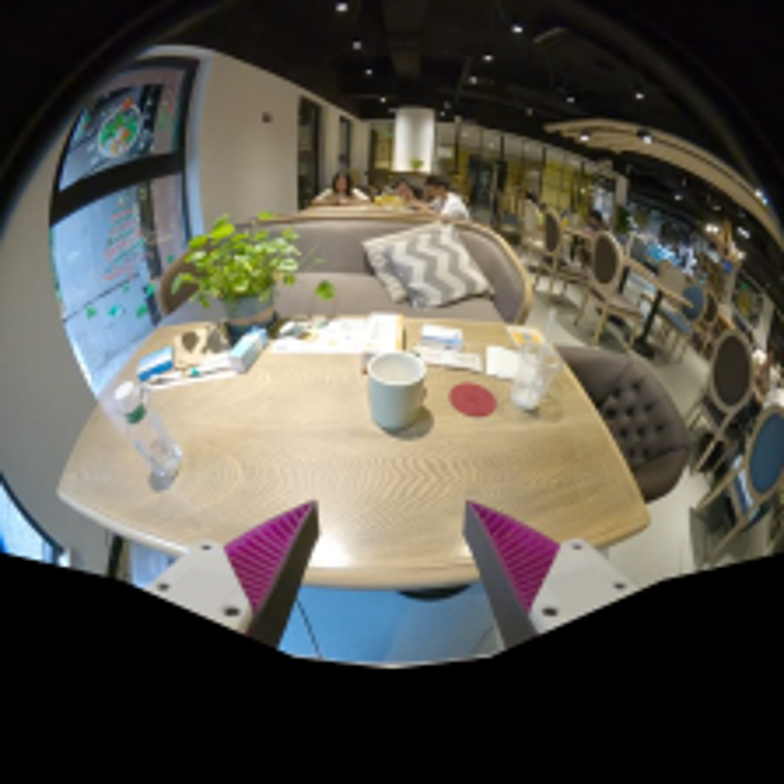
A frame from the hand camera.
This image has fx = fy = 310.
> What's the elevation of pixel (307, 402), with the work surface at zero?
0mm
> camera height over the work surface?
373mm
